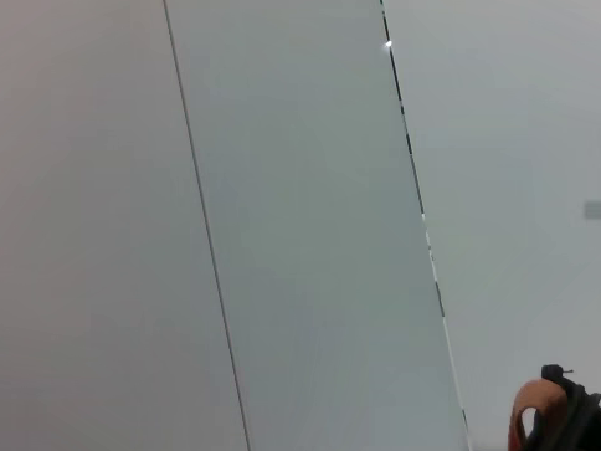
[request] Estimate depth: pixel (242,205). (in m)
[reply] about 0.655 metres
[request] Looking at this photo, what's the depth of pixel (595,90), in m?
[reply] about 0.850 metres
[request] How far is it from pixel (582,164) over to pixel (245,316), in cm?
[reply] about 45.2 centimetres
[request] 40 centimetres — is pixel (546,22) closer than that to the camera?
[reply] no
